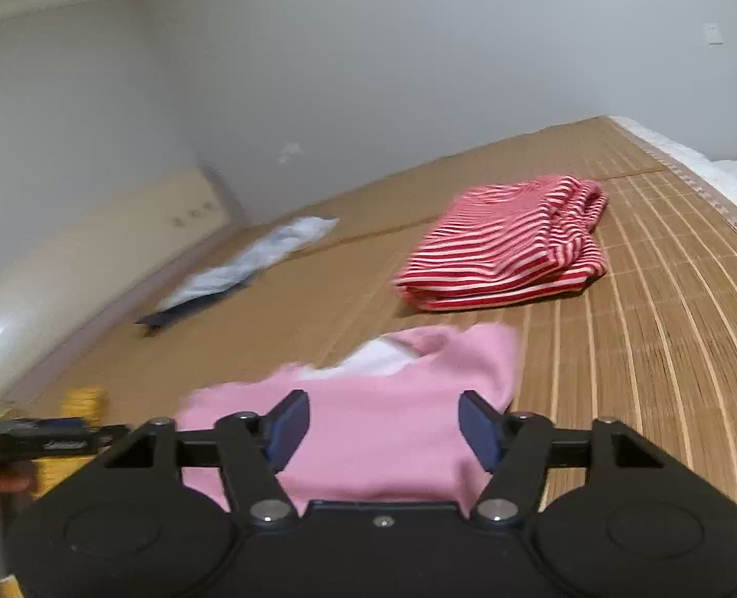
> Which is at less depth: the point at [89, 68] or the point at [304, 487]?
Of the point at [89, 68] and the point at [304, 487], the lower depth value goes to the point at [304, 487].
> Of the pink shirt located at [380, 424] and the point at [635, 61], is the latter farther from the camera?
yes
> How far does the point at [619, 362] lie from the point of view of this shot?
Looking through the camera, the point at [619, 362] is about 21.7 cm away.
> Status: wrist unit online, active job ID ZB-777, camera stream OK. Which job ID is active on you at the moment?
ZB-777
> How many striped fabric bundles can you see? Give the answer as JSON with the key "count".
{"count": 1}
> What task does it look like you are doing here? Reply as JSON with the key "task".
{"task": "folding clothes"}
> nearer the camera? the point at [147, 32] or the point at [605, 386]
Of the point at [147, 32] and the point at [605, 386], the one in front from the camera's view is the point at [605, 386].
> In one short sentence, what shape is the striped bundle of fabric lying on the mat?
It is roughly a rectangular, slightly rumpled stack.
